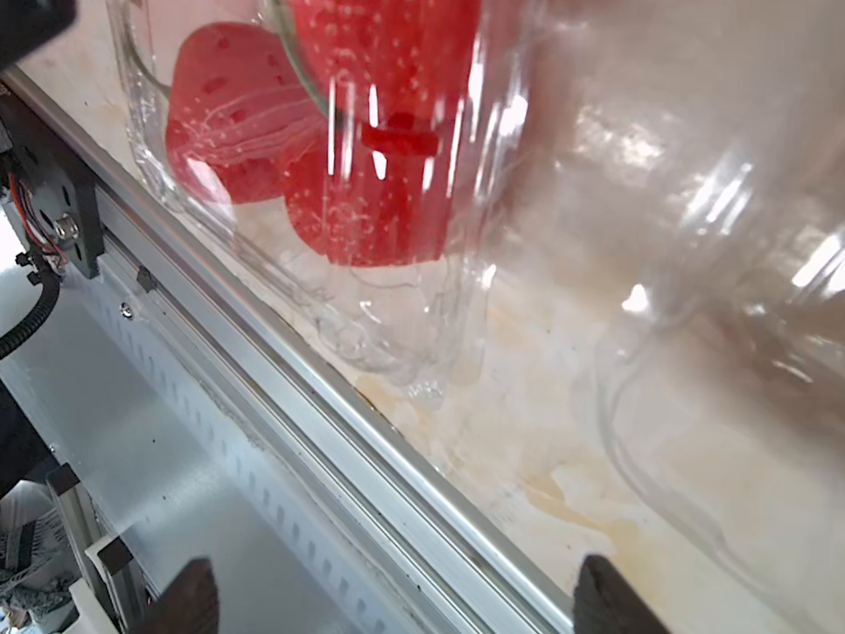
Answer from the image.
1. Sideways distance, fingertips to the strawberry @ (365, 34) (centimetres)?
Left 0.4 cm.
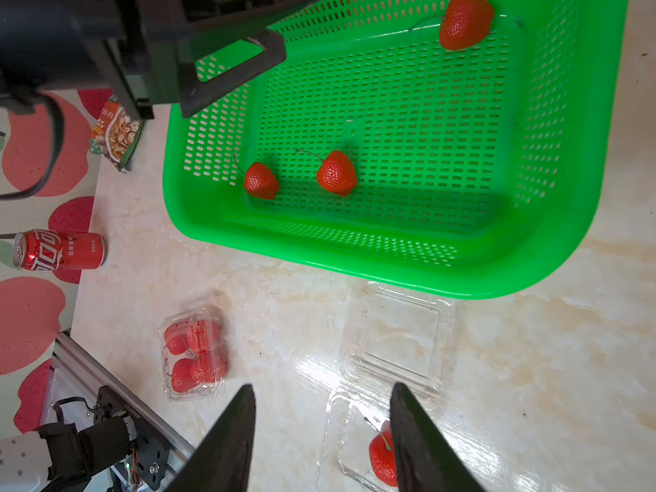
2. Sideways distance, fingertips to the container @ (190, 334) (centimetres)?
Left 17.0 cm.
